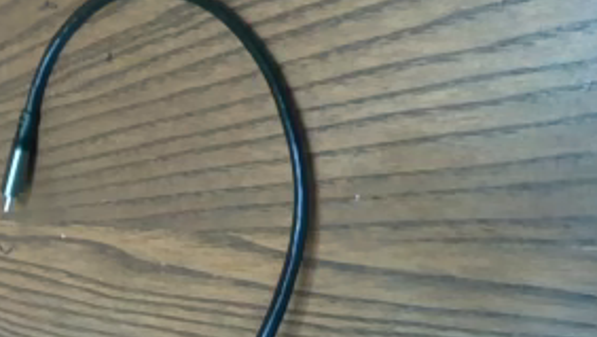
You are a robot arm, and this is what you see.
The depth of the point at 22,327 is 29.9 centimetres.
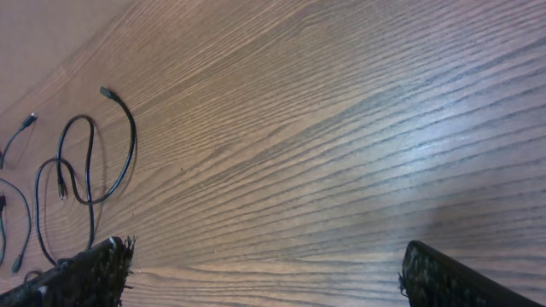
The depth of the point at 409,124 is 20.6 centimetres.
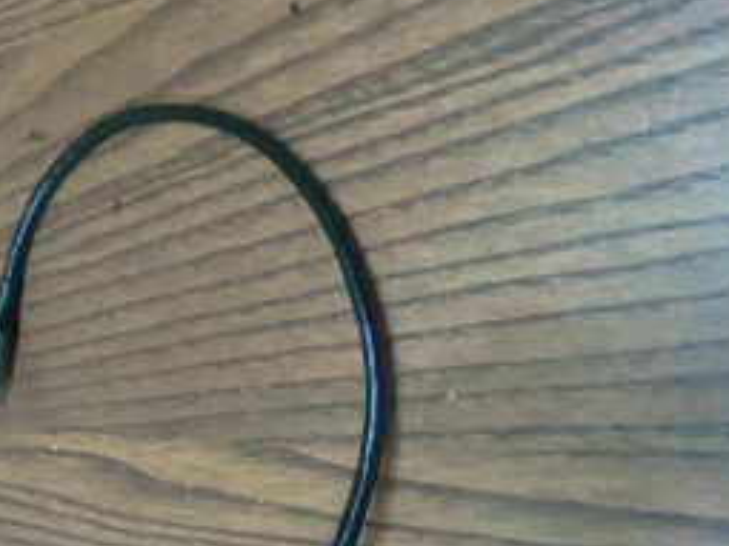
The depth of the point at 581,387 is 19.2 centimetres.
